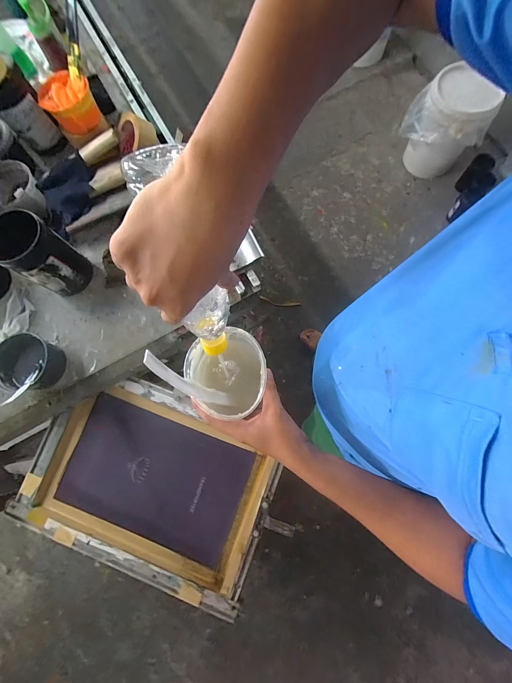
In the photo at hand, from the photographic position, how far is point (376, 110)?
1.589m

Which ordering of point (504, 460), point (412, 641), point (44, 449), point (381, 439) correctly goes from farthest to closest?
point (412, 641) > point (44, 449) > point (381, 439) > point (504, 460)

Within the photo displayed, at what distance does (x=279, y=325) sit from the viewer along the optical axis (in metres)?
1.452

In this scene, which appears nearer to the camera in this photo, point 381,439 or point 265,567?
point 381,439

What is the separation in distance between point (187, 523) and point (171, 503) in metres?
0.057

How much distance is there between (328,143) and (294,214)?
46.6 centimetres

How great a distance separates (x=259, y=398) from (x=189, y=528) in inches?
19.07

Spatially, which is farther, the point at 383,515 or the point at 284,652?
the point at 284,652

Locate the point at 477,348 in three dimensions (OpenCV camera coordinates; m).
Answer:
(0.162, 0.005, 0.207)

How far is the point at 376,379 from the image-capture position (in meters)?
0.306

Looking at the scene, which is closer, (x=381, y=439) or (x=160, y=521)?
(x=381, y=439)

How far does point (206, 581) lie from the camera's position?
62.0 cm

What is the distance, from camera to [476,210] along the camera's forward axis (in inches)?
8.63

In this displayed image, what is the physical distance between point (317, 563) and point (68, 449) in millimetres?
1090

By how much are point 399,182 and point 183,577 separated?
1.925m

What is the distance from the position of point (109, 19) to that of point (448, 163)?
2200mm

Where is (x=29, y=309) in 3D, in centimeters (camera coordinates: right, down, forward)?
(-49.0, -7.0, 61.4)

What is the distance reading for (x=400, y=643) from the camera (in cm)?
109.5

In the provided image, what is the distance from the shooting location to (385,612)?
3.702 ft

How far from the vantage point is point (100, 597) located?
3.841ft

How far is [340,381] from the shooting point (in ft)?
1.162

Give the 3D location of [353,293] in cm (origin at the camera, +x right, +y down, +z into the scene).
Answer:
(47.8, -23.6, 138.3)

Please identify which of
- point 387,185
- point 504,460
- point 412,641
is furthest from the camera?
point 387,185
